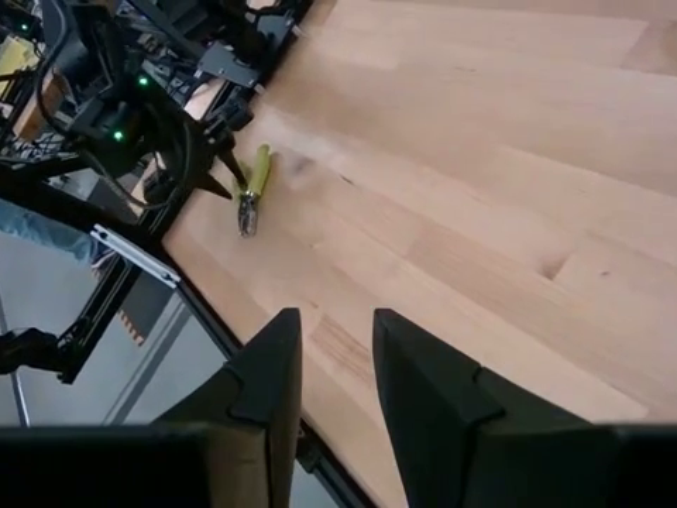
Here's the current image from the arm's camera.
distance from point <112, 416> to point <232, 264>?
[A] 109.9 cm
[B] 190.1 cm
[B] 190.1 cm
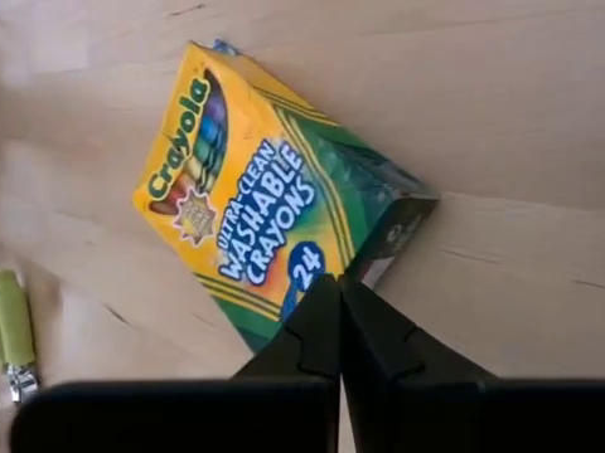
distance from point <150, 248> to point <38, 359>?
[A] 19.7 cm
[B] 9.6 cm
[A] 19.7 cm
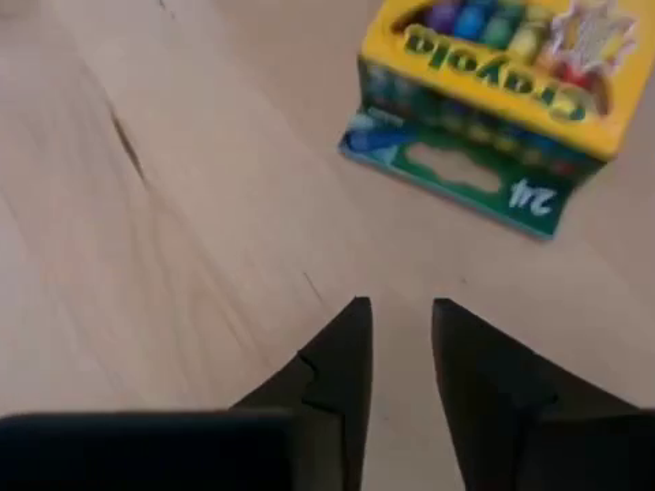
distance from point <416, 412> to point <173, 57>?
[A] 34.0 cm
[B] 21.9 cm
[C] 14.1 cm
[C] 14.1 cm
